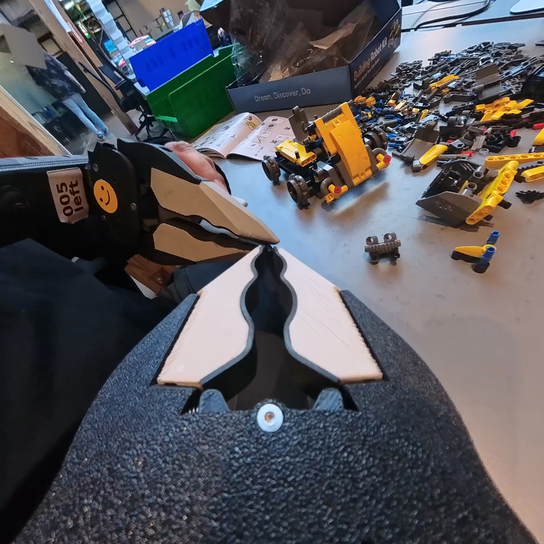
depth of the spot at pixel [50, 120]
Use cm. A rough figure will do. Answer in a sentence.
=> The spot at pixel [50, 120] is at a depth of 455 cm.
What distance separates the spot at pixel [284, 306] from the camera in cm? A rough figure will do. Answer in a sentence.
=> From where the picture was taken, the spot at pixel [284, 306] is about 11 cm away.
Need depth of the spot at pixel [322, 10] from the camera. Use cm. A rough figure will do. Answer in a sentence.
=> The z-distance from the camera to the spot at pixel [322, 10] is 46 cm.
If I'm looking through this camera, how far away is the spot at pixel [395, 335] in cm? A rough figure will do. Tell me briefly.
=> The spot at pixel [395, 335] sits 8 cm from the camera.
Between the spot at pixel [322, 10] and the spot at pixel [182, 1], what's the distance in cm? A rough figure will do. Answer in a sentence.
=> The vector from the spot at pixel [322, 10] to the spot at pixel [182, 1] has a length of 705 cm.
